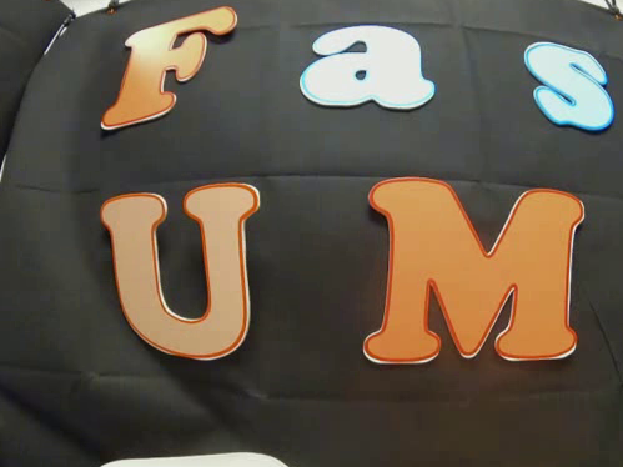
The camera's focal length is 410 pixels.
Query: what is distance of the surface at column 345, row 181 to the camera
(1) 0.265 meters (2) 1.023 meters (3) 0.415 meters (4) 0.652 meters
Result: (4)
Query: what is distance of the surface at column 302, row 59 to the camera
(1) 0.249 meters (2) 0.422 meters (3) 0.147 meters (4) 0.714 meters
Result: (4)
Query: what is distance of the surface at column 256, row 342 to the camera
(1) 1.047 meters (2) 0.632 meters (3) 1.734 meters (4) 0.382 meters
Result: (2)
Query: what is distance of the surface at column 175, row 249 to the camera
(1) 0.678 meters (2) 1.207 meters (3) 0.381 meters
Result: (1)
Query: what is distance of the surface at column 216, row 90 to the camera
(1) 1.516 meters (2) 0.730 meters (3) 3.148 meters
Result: (2)
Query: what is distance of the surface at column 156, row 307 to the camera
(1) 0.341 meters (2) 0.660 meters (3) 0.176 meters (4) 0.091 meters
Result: (2)
